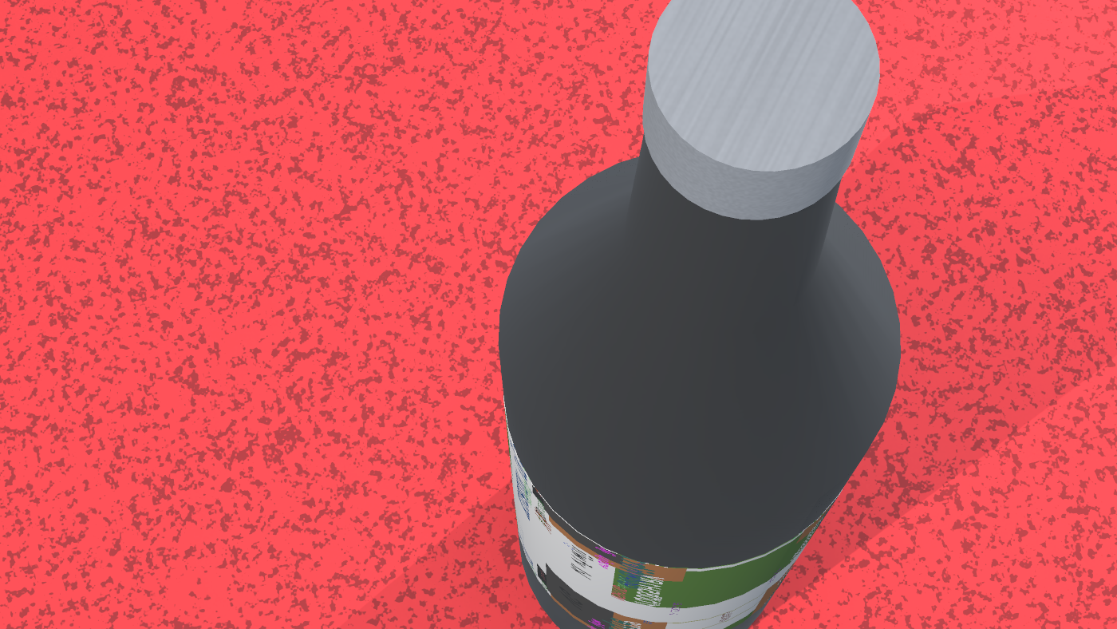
[INFO] depth reading for the bottle @ (701, 329): 29.4cm
[INFO] 3D dist the bottle @ (701, 329) to the point at (289, 290): 27.3cm
[INFO] camera range to the point at (576, 626): 48.7cm
[INFO] lens-to-point at (1088, 8) distance: 57.6cm
[INFO] the point at (289, 290) depth value: 54.7cm
[INFO] measured depth of the point at (190, 128): 56.3cm
[INFO] the point at (454, 96) z distance from camera: 56.7cm
[INFO] sensor-to-point at (532, 556) distance: 46.1cm
